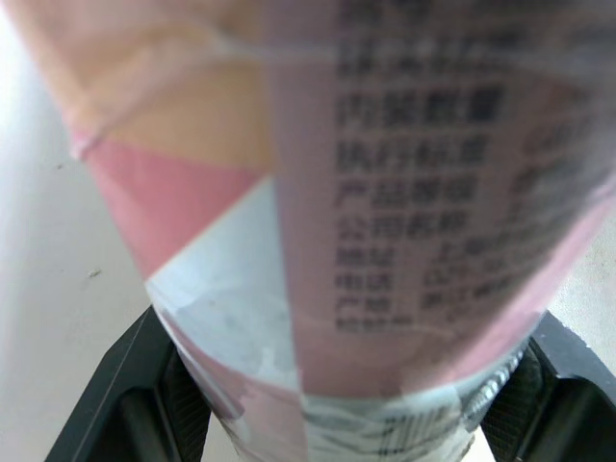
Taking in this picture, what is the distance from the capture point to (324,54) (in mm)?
37

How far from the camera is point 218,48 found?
0.039m

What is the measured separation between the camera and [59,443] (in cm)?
5.5

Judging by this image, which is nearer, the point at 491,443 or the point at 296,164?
the point at 296,164

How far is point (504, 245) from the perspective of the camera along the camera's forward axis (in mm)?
50

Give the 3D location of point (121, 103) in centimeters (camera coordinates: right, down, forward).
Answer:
(-2.3, -1.6, 4.6)

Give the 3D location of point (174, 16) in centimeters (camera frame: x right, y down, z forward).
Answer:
(-1.5, -2.3, 4.1)

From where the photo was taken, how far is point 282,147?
0.135 ft

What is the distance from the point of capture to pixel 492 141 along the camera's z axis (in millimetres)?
42

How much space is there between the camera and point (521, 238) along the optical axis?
5.1cm

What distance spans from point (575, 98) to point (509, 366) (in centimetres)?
4.4

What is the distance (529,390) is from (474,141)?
0.046 m

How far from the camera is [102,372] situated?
6.3cm

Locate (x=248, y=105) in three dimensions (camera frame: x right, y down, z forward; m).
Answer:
(-0.006, -0.013, 0.040)

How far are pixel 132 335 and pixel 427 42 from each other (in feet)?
0.218

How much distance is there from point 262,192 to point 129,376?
41mm

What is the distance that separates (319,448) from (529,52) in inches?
2.41

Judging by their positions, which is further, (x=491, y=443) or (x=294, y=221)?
(x=491, y=443)

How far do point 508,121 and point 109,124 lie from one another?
0.049 metres

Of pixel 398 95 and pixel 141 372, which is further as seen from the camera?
pixel 141 372

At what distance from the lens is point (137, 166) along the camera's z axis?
0.048 meters
